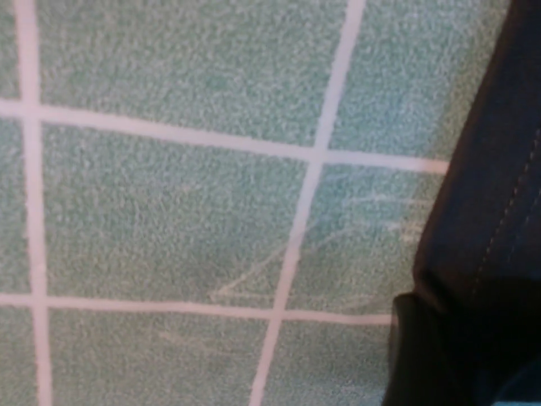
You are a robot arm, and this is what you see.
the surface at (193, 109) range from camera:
8.6 cm
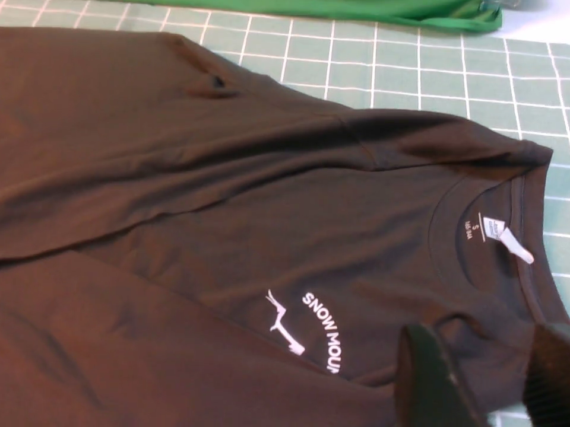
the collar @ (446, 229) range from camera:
45.2 cm
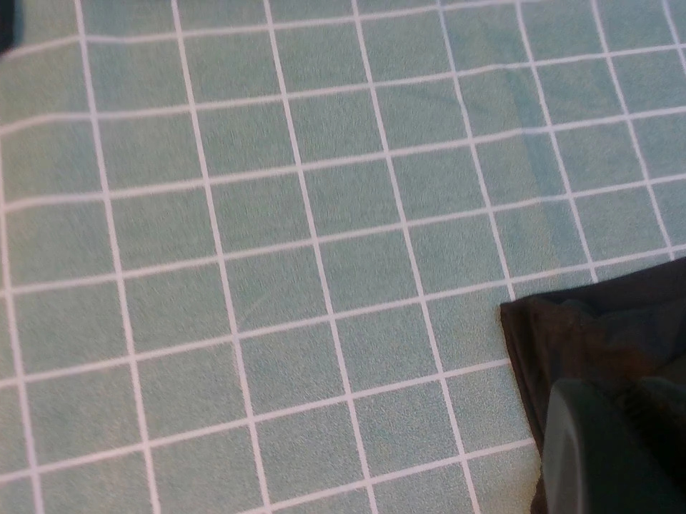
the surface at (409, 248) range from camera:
32.7 cm
